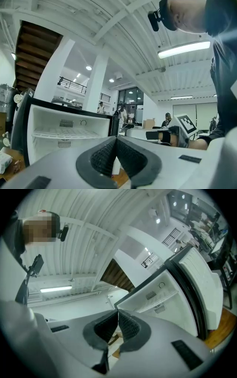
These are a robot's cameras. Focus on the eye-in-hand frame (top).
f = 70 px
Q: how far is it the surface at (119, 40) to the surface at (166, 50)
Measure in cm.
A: Around 104.6 cm
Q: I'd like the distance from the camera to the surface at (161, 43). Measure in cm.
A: Around 133.0 cm
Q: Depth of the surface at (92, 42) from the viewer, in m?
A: Around 1.323 m
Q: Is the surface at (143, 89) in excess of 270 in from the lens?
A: No
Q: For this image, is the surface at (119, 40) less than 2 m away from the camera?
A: Yes
